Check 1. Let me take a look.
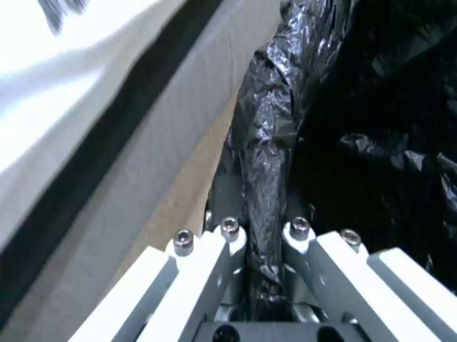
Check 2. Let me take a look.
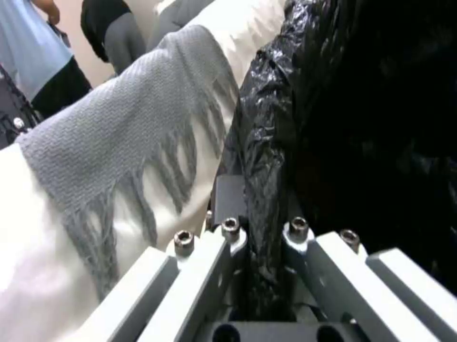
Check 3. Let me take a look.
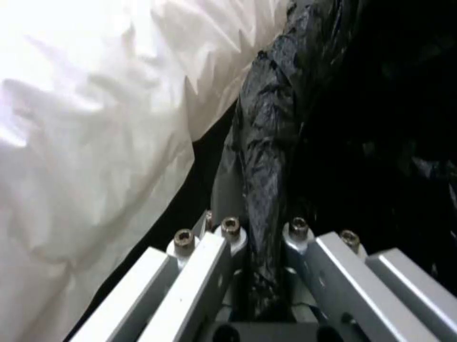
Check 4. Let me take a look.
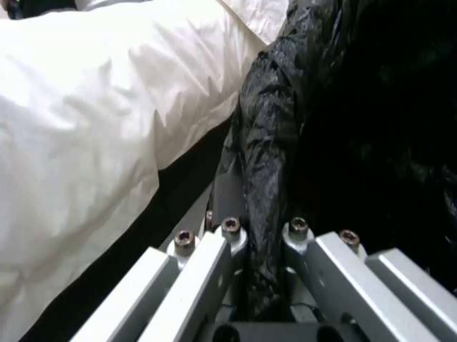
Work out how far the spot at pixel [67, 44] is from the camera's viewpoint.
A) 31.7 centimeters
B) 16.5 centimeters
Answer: A
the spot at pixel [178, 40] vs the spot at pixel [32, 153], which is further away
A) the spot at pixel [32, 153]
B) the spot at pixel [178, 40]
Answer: B
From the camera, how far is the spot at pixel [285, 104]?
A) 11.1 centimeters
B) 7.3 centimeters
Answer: A
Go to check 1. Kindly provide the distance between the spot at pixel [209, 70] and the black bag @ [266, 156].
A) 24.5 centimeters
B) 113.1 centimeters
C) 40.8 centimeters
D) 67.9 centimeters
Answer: C
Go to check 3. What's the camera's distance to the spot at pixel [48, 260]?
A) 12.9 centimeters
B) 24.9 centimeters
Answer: B
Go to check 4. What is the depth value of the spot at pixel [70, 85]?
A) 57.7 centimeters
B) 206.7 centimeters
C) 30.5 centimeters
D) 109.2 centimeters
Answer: C
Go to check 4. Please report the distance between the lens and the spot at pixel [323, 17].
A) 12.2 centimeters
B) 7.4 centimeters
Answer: A
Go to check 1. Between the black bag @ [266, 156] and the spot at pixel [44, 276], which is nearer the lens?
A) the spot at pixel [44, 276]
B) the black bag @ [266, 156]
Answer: B
